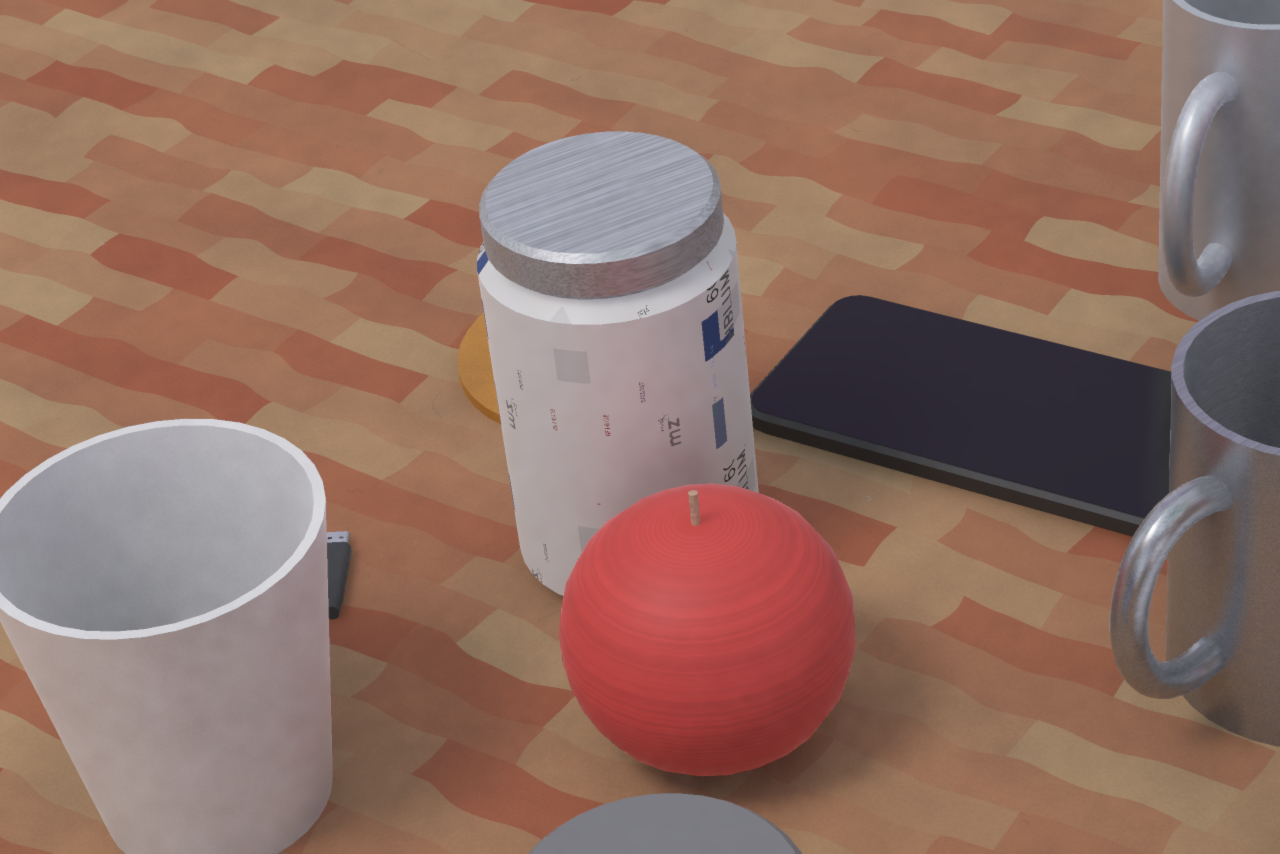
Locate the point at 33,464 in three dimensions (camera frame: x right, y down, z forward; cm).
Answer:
(-20.0, 1.2, 92.4)

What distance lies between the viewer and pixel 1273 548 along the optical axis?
724mm

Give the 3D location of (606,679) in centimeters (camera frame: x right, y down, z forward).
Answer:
(-0.9, 6.7, 74.0)

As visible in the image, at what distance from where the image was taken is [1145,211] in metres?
0.982

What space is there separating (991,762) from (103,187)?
1.507 feet

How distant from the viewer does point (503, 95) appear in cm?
109.2

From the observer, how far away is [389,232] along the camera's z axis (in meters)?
1.019

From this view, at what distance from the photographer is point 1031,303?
943mm

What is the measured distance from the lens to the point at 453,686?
2.674 ft

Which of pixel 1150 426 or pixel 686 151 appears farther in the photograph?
pixel 1150 426

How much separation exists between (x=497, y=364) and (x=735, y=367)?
2.68 inches

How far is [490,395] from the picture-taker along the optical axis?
0.923m

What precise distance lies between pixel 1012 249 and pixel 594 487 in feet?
0.772

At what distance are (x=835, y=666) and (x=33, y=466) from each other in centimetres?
31.2

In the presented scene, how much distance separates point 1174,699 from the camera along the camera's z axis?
0.782m

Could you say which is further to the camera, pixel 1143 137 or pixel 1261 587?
pixel 1143 137

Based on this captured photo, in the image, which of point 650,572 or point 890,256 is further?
point 890,256
